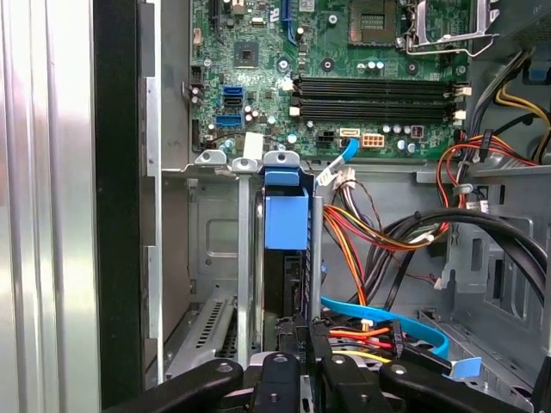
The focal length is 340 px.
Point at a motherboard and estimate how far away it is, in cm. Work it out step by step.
Pixel: (311, 75)
Opposite edges: (190, 80), (465, 80)
Span in pixels = 465 - 190 = 275 px
Physical span ≈ 24.3 cm
Depth = focal length · physical span / span in pixels = 340 · 24.3 / 275 = 30.0 cm
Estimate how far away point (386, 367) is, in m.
0.107
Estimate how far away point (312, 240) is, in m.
0.179
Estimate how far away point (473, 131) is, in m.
0.296
